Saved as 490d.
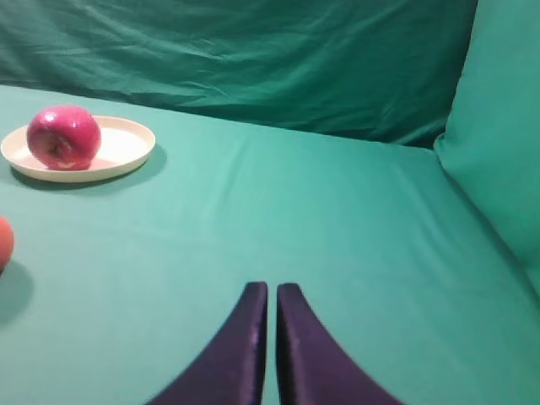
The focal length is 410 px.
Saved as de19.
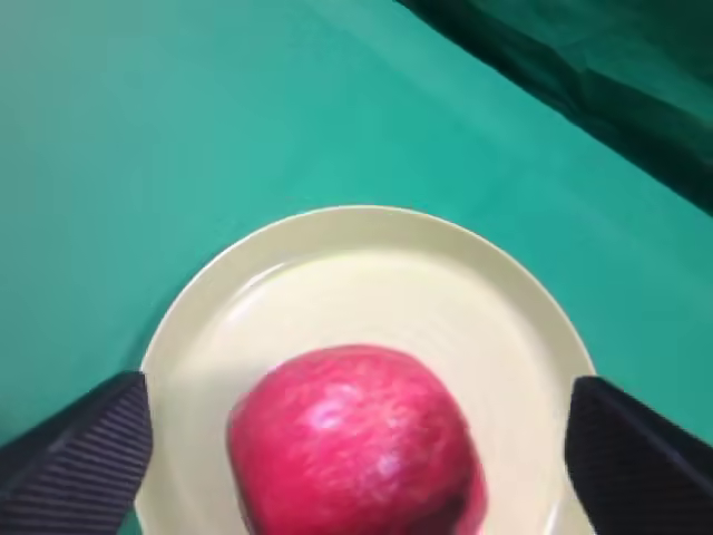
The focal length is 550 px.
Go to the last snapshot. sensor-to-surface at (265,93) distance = 13 in
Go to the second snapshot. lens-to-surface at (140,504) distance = 4 in
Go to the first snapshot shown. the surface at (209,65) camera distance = 31 in
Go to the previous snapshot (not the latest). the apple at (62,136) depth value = 20 in
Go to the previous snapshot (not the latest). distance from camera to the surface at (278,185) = 25 in
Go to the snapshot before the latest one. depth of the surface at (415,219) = 23 in
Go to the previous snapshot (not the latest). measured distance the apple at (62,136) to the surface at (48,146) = 1 in
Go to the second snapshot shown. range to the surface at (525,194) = 12 in
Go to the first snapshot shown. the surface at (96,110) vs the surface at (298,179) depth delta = 4 in
